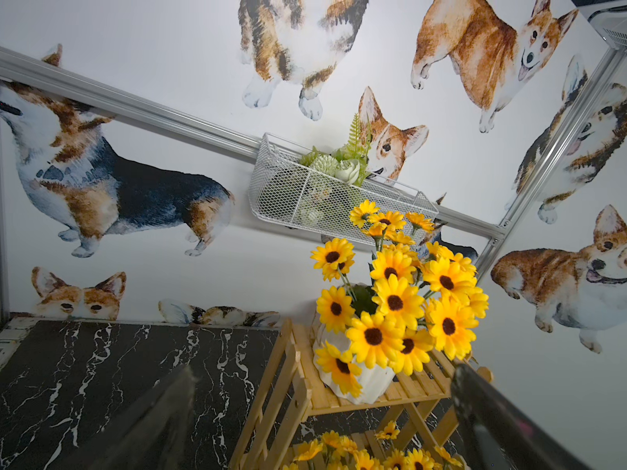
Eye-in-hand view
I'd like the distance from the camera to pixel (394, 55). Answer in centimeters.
around 52.2 cm

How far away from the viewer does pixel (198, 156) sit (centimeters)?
around 49.7 cm

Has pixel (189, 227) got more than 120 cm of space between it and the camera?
no

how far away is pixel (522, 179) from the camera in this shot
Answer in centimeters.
around 77.9 cm

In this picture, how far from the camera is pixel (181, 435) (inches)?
around 3.5 in

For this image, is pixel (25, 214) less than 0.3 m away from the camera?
no

